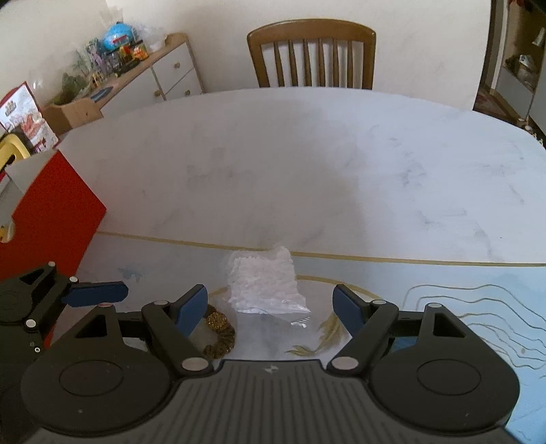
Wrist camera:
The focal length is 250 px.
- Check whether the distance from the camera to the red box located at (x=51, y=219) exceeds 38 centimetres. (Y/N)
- N
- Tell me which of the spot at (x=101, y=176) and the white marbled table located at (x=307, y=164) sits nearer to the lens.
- The white marbled table located at (x=307, y=164)
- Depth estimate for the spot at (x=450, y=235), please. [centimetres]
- 19.0 centimetres
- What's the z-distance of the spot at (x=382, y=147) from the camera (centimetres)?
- 26.4 centimetres
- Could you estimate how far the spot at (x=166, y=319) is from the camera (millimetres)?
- 77 millimetres
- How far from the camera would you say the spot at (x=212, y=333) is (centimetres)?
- 17.7 centimetres
